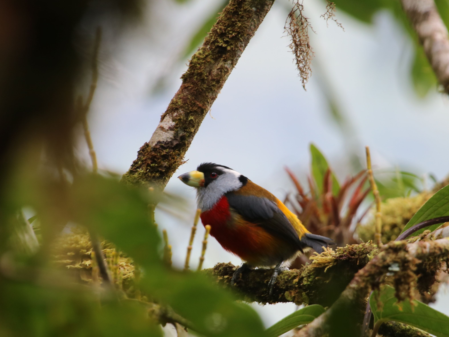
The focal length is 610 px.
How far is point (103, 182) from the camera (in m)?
0.306
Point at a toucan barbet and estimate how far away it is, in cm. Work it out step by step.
Position in the image: (249, 219)
Opposite edges: (187, 172), (296, 255)
Apparent size = √((296 − 187)² + (255 − 172)²) = 137 px
Physical size ≈ 15.5 cm
Distance = focal length × physical size / apparent size = 610 × 15.5 / 137 = 69.0 cm
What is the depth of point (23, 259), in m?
0.312
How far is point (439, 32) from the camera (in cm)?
64.1
